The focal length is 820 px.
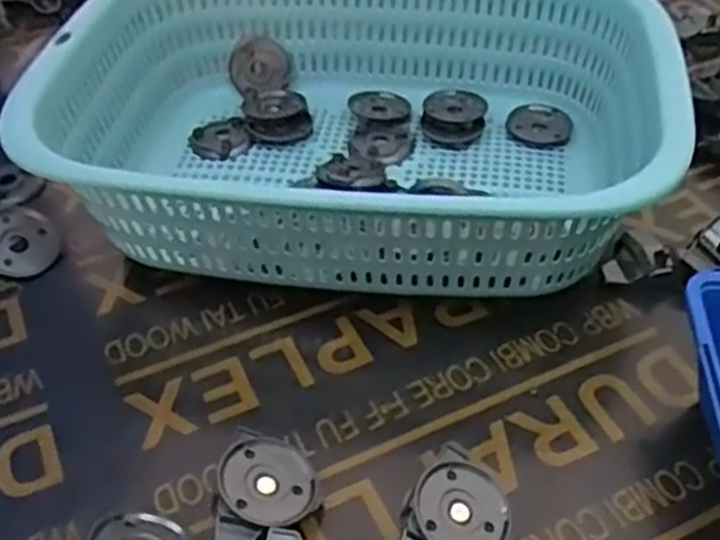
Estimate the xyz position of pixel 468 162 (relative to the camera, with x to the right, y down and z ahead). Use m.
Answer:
(0.070, -0.068, 0.528)

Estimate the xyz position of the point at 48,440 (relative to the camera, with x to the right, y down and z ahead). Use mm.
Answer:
(-149, 82, 396)

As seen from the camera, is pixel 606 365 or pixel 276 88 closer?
pixel 606 365

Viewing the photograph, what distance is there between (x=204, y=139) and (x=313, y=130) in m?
0.071

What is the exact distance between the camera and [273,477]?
0.351 metres

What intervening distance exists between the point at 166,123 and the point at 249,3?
0.101m

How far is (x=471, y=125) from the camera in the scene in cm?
54.3

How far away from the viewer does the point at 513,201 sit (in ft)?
1.231

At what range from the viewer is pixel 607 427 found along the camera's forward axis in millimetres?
381

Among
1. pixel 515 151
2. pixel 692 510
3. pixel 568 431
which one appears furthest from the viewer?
pixel 515 151

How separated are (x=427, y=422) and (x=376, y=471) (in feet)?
0.118

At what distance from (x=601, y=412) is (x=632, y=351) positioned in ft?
0.148

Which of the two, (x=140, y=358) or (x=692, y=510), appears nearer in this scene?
(x=692, y=510)

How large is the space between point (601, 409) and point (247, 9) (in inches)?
14.10

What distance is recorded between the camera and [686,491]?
353 millimetres

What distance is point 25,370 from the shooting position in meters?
0.429

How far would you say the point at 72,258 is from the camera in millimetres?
488

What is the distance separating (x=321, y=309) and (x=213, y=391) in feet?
0.249

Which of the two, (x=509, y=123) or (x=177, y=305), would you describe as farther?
(x=509, y=123)

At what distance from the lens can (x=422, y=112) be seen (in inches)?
21.90

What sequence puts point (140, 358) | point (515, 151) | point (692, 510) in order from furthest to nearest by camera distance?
point (515, 151) > point (140, 358) > point (692, 510)

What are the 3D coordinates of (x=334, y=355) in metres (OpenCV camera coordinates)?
(-0.013, 0.044, 0.421)

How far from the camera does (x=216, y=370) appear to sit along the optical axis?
0.418 metres
